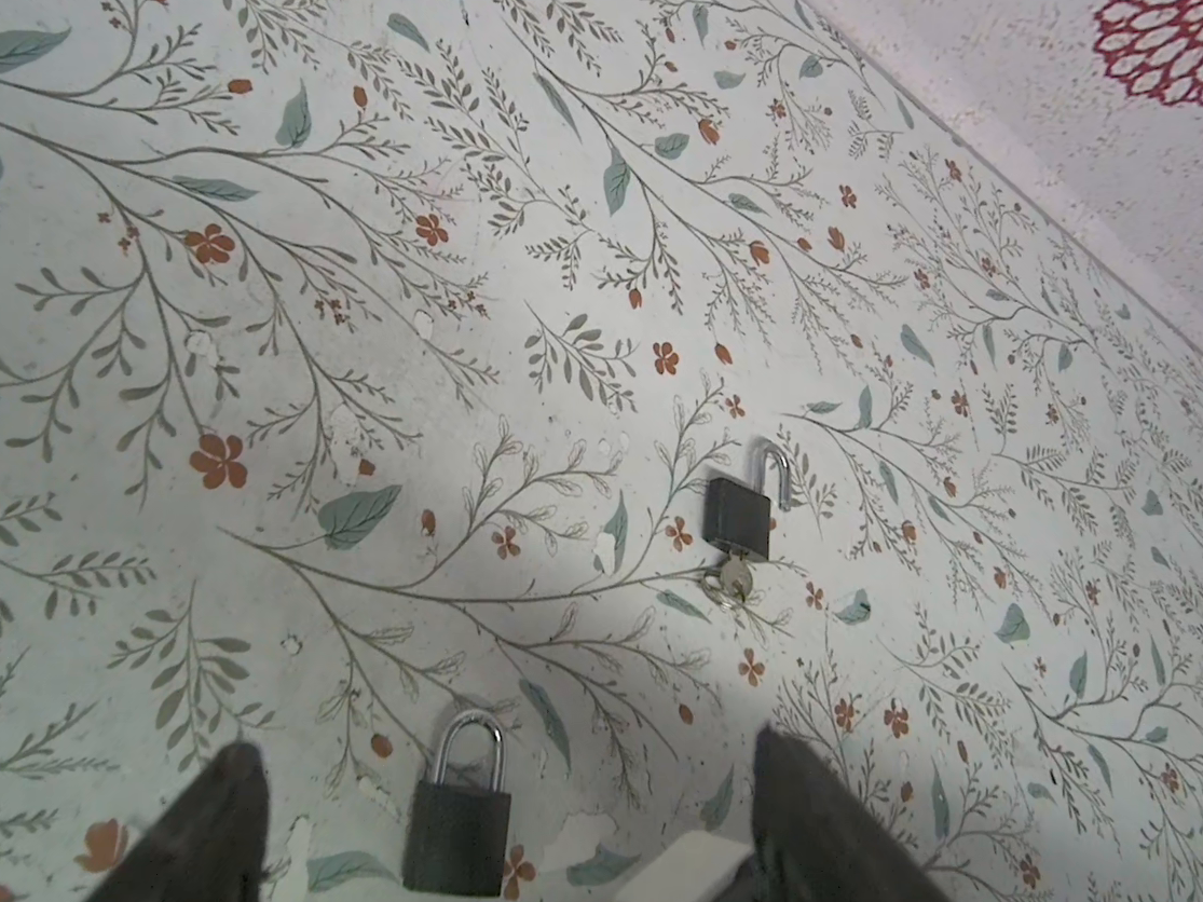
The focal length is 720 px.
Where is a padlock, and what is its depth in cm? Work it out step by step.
Pixel: (455, 855)
Edge pixels: (415, 795), (510, 809)
Size in pixels = √((510 − 415)² + (809 − 795)²) = 96 px
Real size ≈ 3.3 cm
Distance = focal length × real size ÷ size in pixels = 720 × 3.3 ÷ 96 = 24.8 cm
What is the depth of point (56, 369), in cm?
23.1
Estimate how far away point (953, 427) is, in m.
0.448
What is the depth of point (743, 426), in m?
0.365
